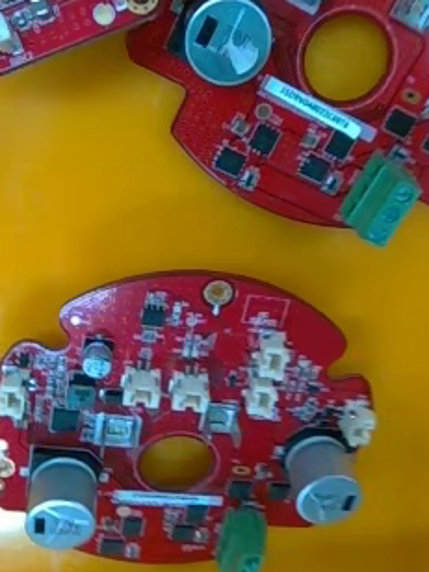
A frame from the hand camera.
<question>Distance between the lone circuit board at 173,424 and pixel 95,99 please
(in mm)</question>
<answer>My estimate is 77 millimeters.</answer>
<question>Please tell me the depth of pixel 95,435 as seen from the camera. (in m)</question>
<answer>Pixel 95,435 sits about 0.174 meters away.</answer>
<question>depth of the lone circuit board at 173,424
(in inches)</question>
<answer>Maybe 6.9 inches.</answer>
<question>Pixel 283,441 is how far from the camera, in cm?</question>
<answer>Approximately 18.3 centimeters.</answer>
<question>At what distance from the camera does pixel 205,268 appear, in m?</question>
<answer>The camera is 0.173 meters from pixel 205,268.</answer>
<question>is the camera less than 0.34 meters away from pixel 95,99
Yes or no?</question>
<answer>Yes.</answer>
